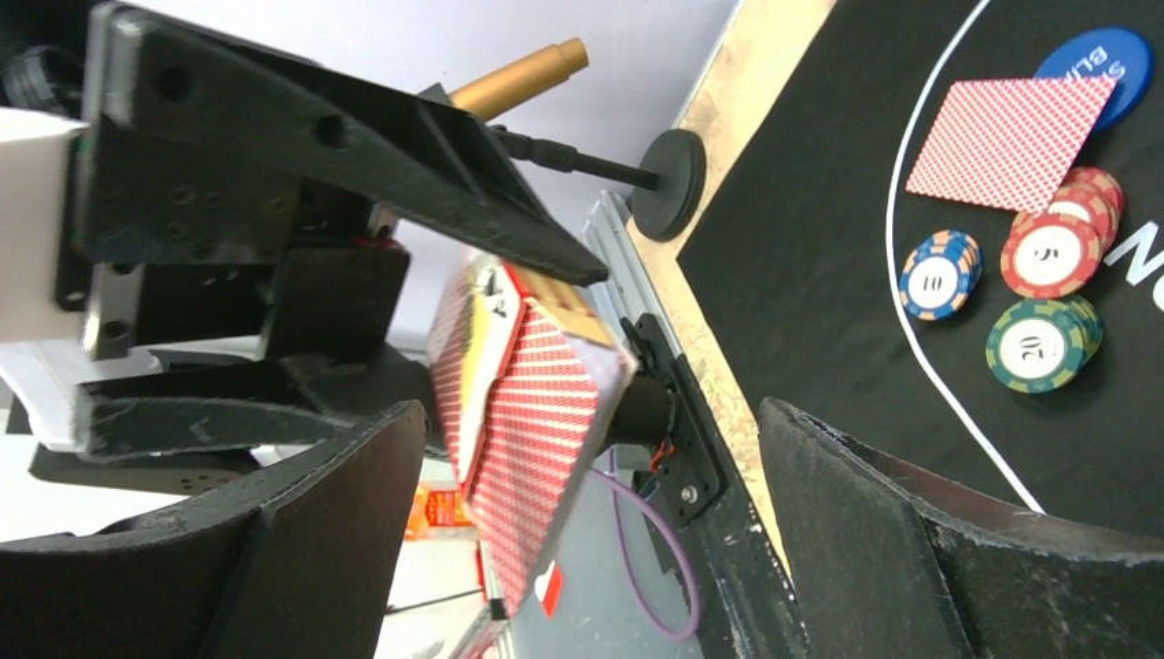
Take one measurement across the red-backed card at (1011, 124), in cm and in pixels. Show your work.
Physical size: about 6.7 cm
Edge pixels: (998, 207), (1019, 80)
Apparent size = sqrt((1019 - 998)^2 + (207 - 80)^2) = 129 px
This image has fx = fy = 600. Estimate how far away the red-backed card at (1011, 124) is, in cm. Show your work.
Depth = focal length * physical size / apparent size = 600 * 6.7 / 129 = 31.2 cm
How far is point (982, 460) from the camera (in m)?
0.300
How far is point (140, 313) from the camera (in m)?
0.171
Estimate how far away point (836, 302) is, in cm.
39.3
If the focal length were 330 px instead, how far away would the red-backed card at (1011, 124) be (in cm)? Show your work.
Depth = focal length * physical size / apparent size = 330 * 6.7 / 129 = 17.1 cm
